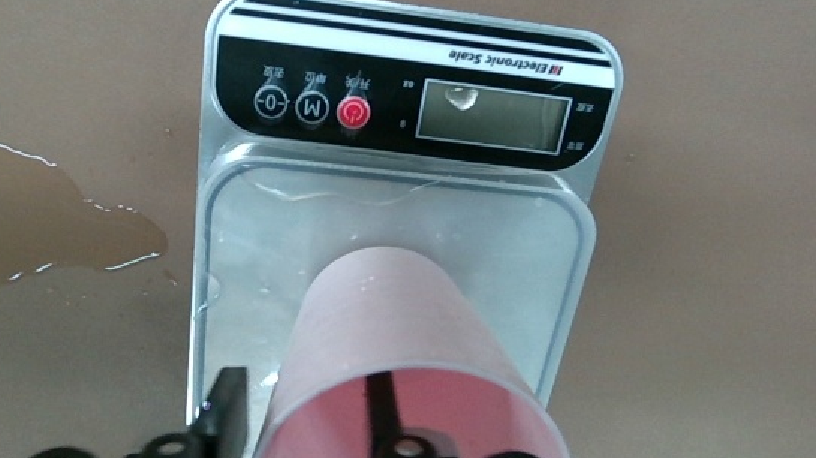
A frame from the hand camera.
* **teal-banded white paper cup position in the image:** Teal-banded white paper cup not found.
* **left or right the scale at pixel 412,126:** Right.
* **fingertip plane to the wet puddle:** 7 cm.
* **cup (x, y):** 397,328
